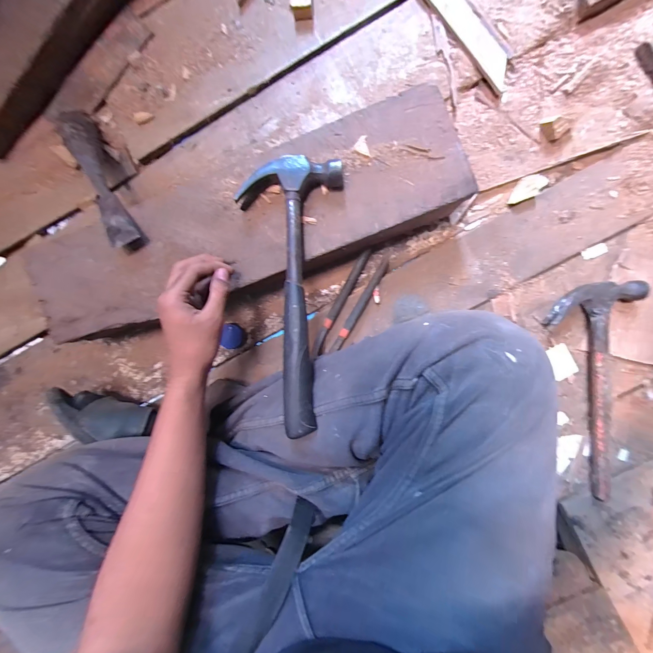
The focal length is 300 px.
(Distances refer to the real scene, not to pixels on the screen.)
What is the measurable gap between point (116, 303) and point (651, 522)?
83.5cm

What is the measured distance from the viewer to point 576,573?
18.06 inches

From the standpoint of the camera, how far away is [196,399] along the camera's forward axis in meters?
0.32

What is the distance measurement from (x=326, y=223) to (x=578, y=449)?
0.50m

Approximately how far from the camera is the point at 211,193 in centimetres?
36.3

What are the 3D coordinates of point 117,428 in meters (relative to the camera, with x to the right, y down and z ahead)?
(-0.281, 0.138, 0.398)

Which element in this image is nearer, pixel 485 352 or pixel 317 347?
pixel 485 352

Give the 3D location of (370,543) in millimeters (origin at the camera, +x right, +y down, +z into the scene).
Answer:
(40, 200, 272)

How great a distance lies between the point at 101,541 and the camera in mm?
279

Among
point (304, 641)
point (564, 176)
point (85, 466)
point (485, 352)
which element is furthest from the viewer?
point (564, 176)

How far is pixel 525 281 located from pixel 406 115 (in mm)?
284

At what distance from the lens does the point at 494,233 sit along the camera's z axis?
427 millimetres

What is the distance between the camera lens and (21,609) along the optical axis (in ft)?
0.86

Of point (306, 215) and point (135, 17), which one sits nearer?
point (306, 215)

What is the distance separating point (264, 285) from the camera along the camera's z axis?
45.3 centimetres

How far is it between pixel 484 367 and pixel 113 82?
645 mm

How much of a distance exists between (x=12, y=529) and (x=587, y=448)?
697mm

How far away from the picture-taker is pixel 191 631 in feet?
0.91

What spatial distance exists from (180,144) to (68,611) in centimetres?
57.3

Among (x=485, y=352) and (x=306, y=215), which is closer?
(x=485, y=352)

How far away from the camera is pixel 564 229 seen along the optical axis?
1.406 ft

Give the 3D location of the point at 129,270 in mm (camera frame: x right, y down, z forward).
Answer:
(-252, -72, 377)

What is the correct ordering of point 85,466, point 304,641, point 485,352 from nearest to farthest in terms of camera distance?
point 485,352, point 304,641, point 85,466
